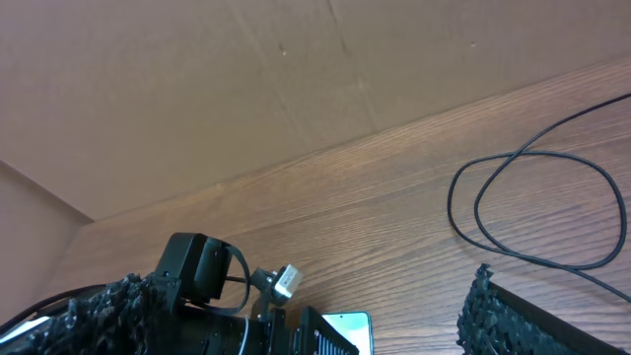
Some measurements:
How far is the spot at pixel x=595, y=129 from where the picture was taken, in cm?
45.6cm.
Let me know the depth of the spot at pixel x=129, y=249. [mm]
752mm.
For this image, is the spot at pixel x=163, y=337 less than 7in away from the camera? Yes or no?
No.
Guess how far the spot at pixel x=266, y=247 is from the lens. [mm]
580mm.
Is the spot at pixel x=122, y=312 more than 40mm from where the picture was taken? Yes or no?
Yes.
